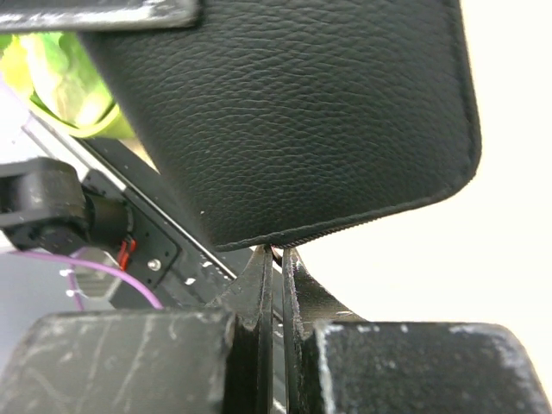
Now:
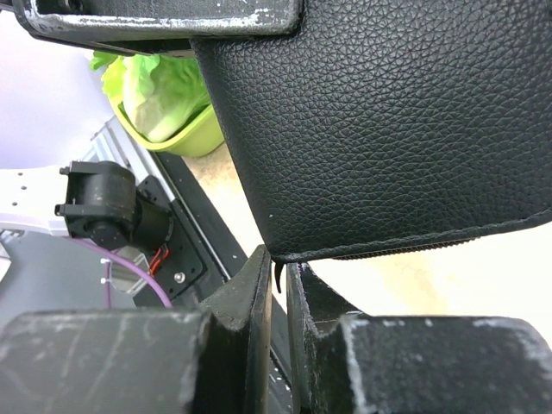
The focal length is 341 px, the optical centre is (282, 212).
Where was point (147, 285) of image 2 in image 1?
[123, 282]
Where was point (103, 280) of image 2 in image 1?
[70, 293]
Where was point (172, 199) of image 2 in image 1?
[123, 188]
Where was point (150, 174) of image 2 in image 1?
[91, 168]
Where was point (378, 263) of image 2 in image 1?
hidden
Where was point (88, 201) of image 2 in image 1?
[25, 206]
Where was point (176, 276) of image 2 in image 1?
[150, 264]
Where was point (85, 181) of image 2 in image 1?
[16, 184]
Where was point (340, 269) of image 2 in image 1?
hidden
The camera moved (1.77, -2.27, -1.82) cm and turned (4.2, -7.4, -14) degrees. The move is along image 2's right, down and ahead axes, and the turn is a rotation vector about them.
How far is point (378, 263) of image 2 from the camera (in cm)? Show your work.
In image 1: hidden, so can't triangulate
Estimated depth ~ 35.0 cm
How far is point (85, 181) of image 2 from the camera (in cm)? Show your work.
In image 1: (16, 184)
Lens distortion: small
Corrected for the turn = (16, 184) rotated by (-4.2, 7.4, 14) degrees = (92, 157)
Parallax in y = 157 - 181 = -24 px
Pixels from centre = 157 - 212 = -55 px
Depth = (focal length * move down - pixels from centre * move ahead) / parallax = (341 * (-2.27) - (-55) * (-1.82)) / (-24) = (-774.07 - 100.1) / (-24) = -874.17 / (-24) = 36.4 cm
